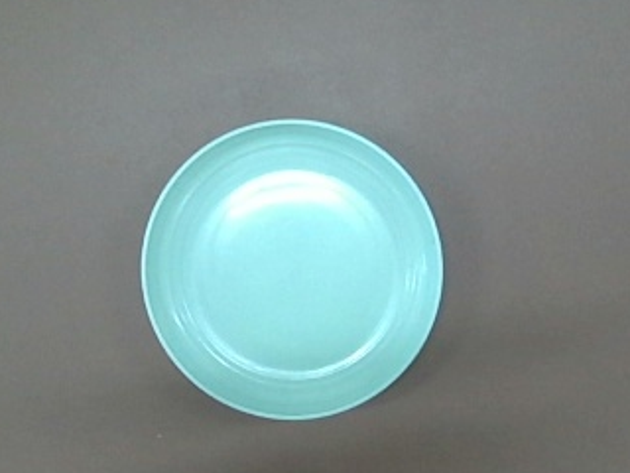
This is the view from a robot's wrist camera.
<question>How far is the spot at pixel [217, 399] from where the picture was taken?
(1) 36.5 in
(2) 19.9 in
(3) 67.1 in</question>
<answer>2</answer>
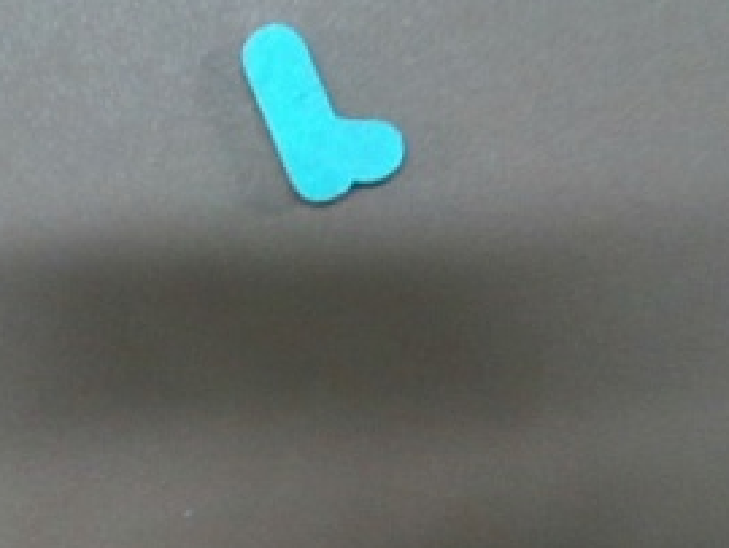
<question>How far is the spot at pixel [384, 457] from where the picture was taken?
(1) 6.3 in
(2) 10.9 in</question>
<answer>1</answer>
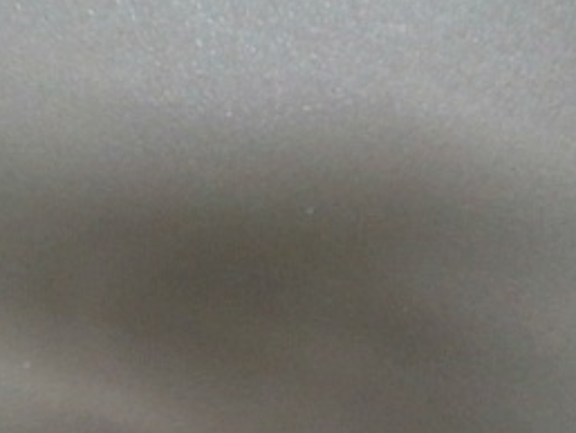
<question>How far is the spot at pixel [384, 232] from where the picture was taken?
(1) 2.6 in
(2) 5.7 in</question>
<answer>2</answer>
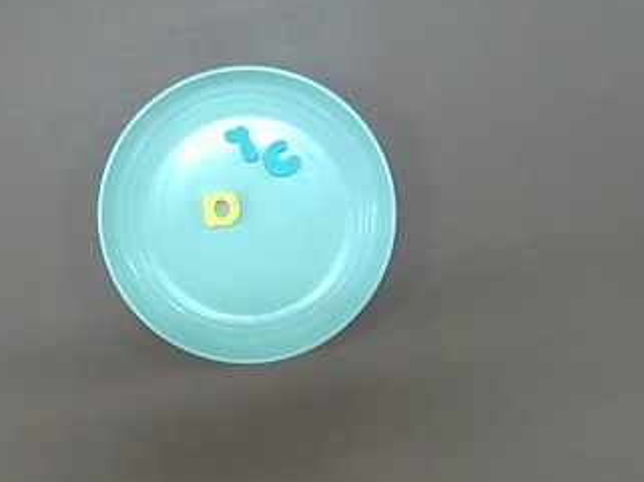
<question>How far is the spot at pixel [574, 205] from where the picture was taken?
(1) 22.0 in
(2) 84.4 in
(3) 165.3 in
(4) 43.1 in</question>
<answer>1</answer>
